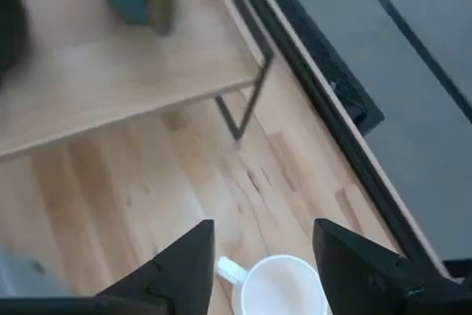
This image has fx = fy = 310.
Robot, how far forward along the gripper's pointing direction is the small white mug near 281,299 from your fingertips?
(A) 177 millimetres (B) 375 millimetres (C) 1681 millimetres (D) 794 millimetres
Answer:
(A) 177 millimetres
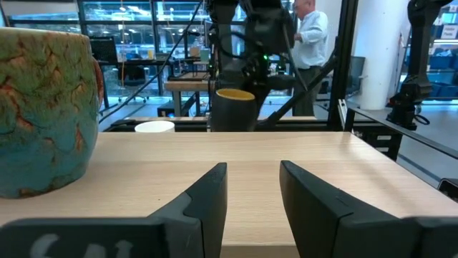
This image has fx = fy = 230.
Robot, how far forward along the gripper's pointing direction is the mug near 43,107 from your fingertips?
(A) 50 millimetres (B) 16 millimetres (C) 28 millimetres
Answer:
(A) 50 millimetres
